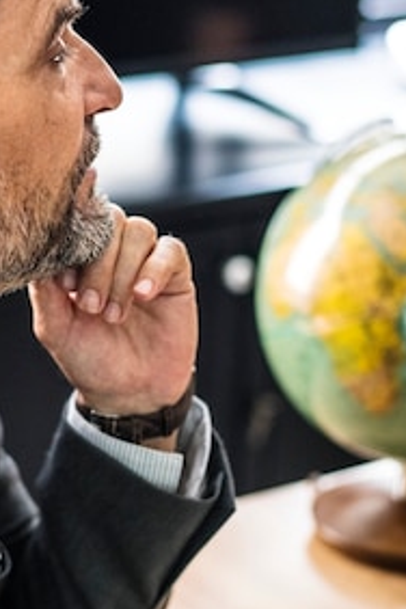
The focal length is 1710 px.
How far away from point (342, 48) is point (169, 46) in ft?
1.23

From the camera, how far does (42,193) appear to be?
1229 millimetres

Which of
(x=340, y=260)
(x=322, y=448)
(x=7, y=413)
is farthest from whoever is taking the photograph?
(x=322, y=448)

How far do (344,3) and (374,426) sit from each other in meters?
1.44

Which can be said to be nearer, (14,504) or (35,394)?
(14,504)

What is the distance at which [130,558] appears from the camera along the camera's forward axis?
1342 mm

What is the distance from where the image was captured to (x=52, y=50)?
47.5 inches

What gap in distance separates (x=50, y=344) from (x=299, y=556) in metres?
0.33

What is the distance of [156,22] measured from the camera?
8.46ft

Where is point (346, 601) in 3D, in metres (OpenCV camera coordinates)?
(0.13, 0.26, 1.51)

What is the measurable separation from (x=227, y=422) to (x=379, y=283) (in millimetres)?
1158

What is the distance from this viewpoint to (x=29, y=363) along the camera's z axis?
2320 mm

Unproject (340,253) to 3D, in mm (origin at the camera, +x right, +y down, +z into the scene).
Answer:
(119, -44, 1489)

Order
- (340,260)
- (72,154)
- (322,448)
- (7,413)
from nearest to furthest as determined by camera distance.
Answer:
(72,154) → (340,260) → (7,413) → (322,448)

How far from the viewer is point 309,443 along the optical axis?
109 inches

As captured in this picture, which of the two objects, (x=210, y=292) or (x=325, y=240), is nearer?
(x=325, y=240)

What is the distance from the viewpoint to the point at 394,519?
1.61 m

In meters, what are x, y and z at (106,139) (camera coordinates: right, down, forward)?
(-0.15, -0.26, 2.69)

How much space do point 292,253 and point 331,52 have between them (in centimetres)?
150

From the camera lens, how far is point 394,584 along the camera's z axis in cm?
155

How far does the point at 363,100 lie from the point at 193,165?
1.68 ft

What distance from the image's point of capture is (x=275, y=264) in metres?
1.54
